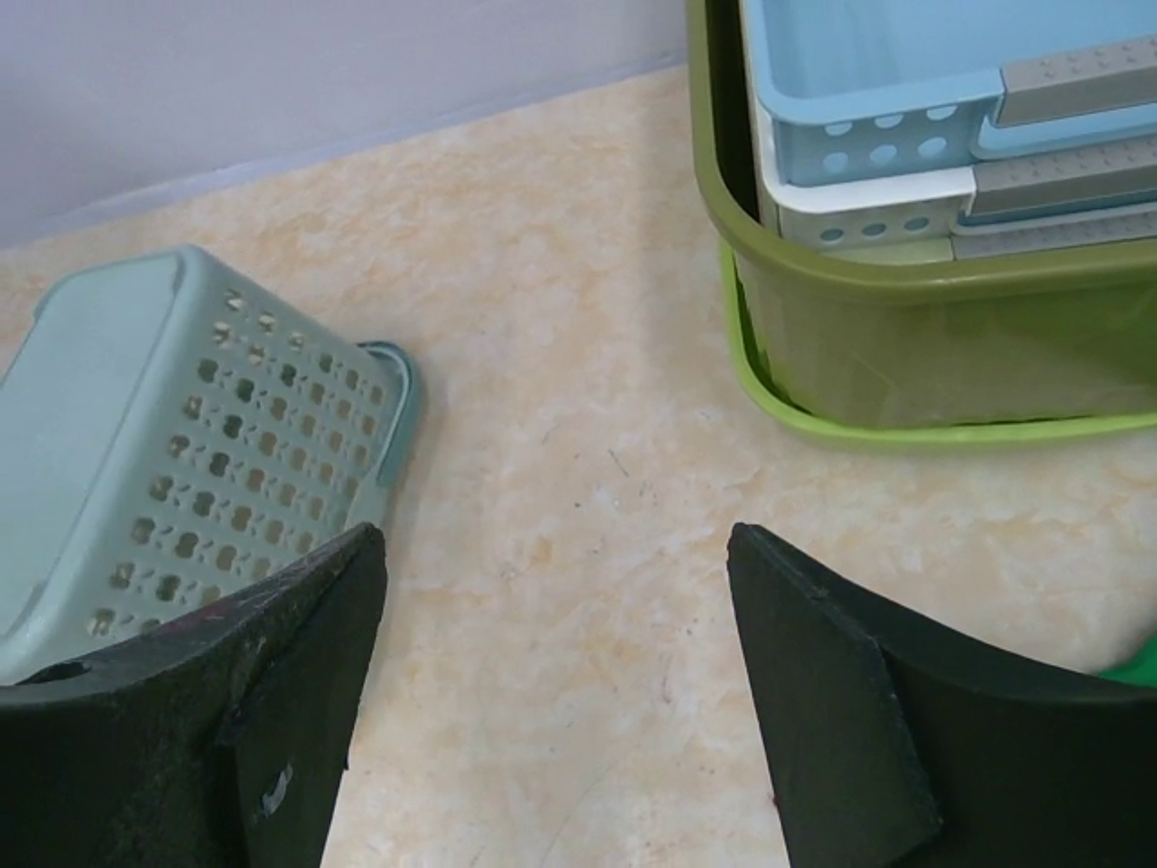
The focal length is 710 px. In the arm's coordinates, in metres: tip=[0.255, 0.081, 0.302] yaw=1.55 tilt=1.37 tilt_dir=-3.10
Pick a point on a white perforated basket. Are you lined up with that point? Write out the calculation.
White perforated basket: at (850, 201)
Spot straight below the gripper: (703, 710)
Gap right in the picture ≈ 0.083 m
Gap up in the picture ≈ 0.127 m
Picture right, in the arm's axes = (cos(yaw), sin(yaw)) = (cos(1.55), sin(1.55)) = (0.021, 1.000)
Picture up, in the arm's axes = (-sin(yaw), cos(yaw)) = (-1.000, 0.021)
Move = gap right × picture right + gap up × picture up = 0.083 × (0.021, 1.000) + 0.127 × (-1.000, 0.021) = (-0.125, 0.086) m
Target = tip + move = (0.255, 0.081) + (-0.125, 0.086) = (0.130, 0.167) m
Length of the move = √((-0.125)² + 0.086²) = 0.152 m
Lined up (within 0.02 m)? 0.152 ≥ 0.02, so no
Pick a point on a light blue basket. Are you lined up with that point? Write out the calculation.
Light blue basket: at (870, 55)
Spot straight below the gripper: (703, 710)
Gap right in the picture ≈ 0.114 m
Gap up in the picture ≈ 0.244 m
Picture right, in the arm's axes = (cos(yaw), sin(yaw)) = (cos(1.55), sin(1.55)) = (0.021, 1.000)
Picture up, in the arm's axes = (-sin(yaw), cos(yaw)) = (-1.000, 0.021)
Move = gap right × picture right + gap up × picture up = 0.114 × (0.021, 1.000) + 0.244 × (-1.000, 0.021) = (-0.242, 0.119) m
Target = tip + move = (0.255, 0.081) + (-0.242, 0.119) = (0.013, 0.200) m
Length of the move = √((-0.242)² + 0.119²) = 0.270 m
Lined up (within 0.02 m)? 0.270 ≥ 0.02, so no
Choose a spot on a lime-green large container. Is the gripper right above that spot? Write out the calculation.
Lime-green large container: at (940, 427)
Spot straight below the gripper: (703, 710)
Gap right in the picture ≈ 0.137 m
Gap up in the picture ≈ 0.120 m
Picture right, in the arm's axes = (cos(yaw), sin(yaw)) = (cos(1.55), sin(1.55)) = (0.021, 1.000)
Picture up, in the arm's axes = (-sin(yaw), cos(yaw)) = (-1.000, 0.021)
Move = gap right × picture right + gap up × picture up = 0.137 × (0.021, 1.000) + 0.120 × (-1.000, 0.021) = (-0.117, 0.140) m
Target = tip + move = (0.255, 0.081) + (-0.117, 0.140) = (0.138, 0.221) m
Length of the move = √((-0.117)² + 0.140²) = 0.182 m
Lined up (within 0.02 m)? 0.182 ≥ 0.02, so no
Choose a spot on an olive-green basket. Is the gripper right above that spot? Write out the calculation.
Olive-green basket: at (904, 310)
Spot straight below the gripper: (703, 710)
Gap right in the picture ≈ 0.101 m
Gap up in the picture ≈ 0.108 m
Picture right, in the arm's axes = (cos(yaw), sin(yaw)) = (cos(1.55), sin(1.55)) = (0.021, 1.000)
Picture up, in the arm's axes = (-sin(yaw), cos(yaw)) = (-1.000, 0.021)
Move = gap right × picture right + gap up × picture up = 0.101 × (0.021, 1.000) + 0.108 × (-1.000, 0.021) = (-0.106, 0.103) m
Target = tip + move = (0.255, 0.081) + (-0.106, 0.103) = (0.149, 0.184) m
Length of the move = √((-0.106)² + 0.103²) = 0.148 m
Lined up (within 0.02 m)? 0.148 ≥ 0.02, so no
